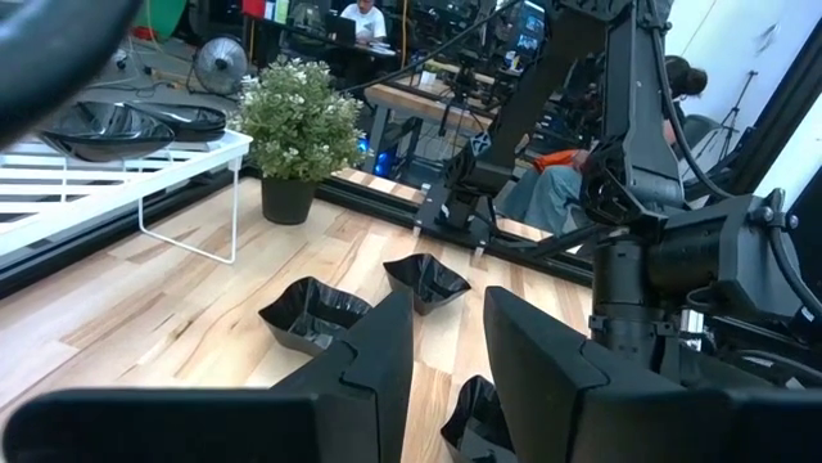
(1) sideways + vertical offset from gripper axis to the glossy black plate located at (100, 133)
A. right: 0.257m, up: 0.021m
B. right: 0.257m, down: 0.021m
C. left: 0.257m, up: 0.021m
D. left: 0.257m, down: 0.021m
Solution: C.
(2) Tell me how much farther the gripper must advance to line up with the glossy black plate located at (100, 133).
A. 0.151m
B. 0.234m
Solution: B.
